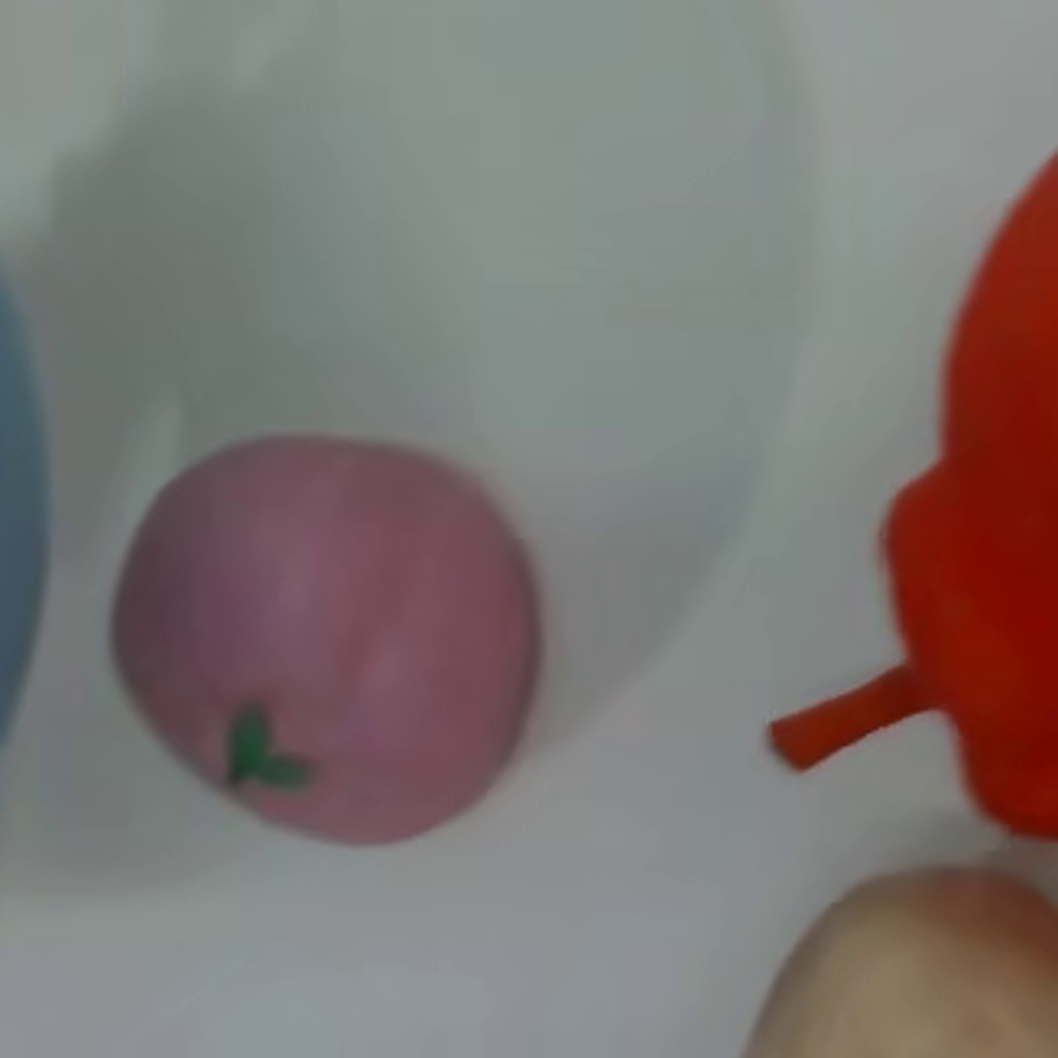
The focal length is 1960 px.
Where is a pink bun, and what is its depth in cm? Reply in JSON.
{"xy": [329, 637], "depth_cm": 27.9}
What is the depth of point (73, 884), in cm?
36.9
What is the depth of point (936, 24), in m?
0.273
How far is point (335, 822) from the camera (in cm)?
29.2
